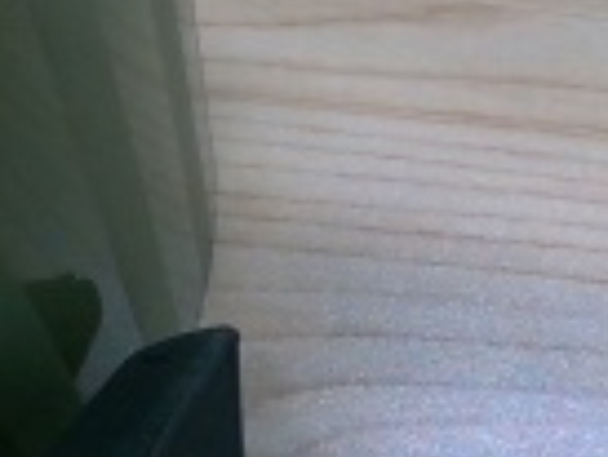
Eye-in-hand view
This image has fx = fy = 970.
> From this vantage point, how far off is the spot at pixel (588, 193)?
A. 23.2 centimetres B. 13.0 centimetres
B. 13.0 centimetres
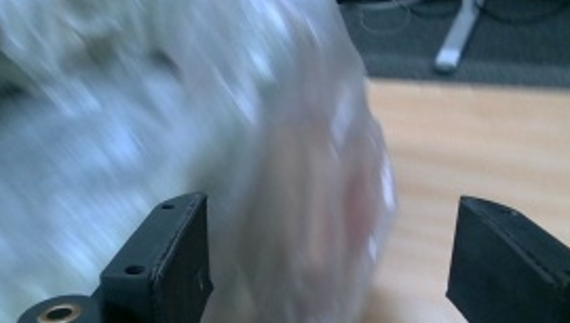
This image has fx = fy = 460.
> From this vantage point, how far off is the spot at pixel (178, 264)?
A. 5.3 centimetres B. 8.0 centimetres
B. 8.0 centimetres
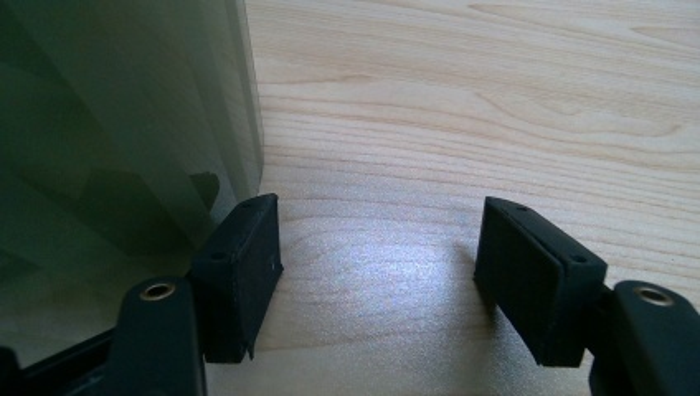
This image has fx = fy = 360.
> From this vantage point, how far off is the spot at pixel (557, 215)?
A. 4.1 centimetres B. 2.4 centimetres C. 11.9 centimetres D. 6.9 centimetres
C. 11.9 centimetres
